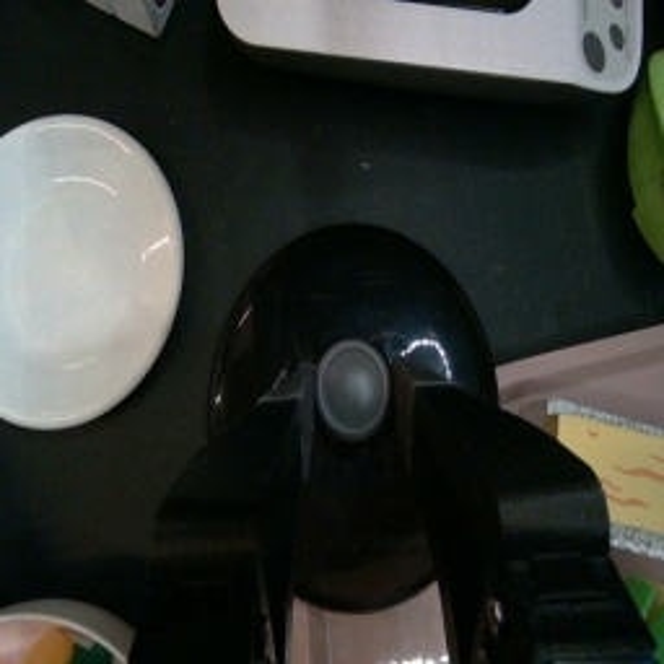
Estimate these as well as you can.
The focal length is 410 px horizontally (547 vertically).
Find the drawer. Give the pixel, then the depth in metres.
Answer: Not in view.
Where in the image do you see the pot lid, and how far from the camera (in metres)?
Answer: (354,302), 0.158 m
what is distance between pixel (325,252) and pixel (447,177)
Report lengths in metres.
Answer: 0.071 m.
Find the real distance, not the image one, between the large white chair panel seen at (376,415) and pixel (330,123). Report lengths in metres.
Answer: Not in view.
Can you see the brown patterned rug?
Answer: No.
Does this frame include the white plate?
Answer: Yes.
